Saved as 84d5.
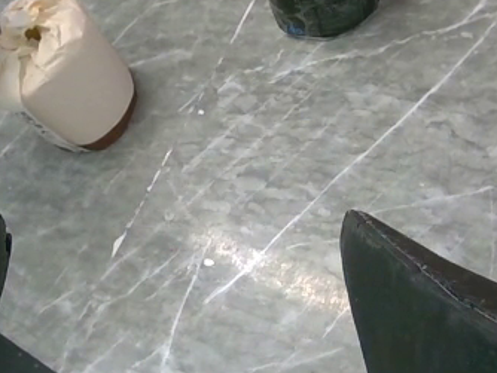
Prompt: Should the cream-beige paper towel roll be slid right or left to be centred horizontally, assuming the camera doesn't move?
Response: right

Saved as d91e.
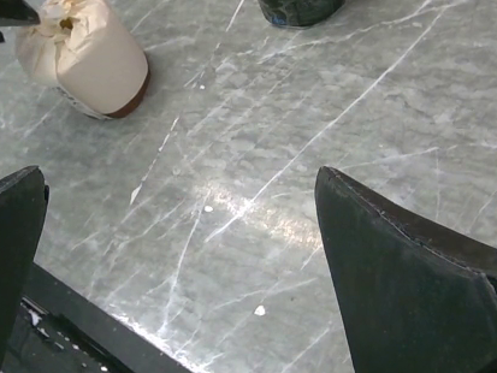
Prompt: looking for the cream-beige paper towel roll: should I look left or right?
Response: left

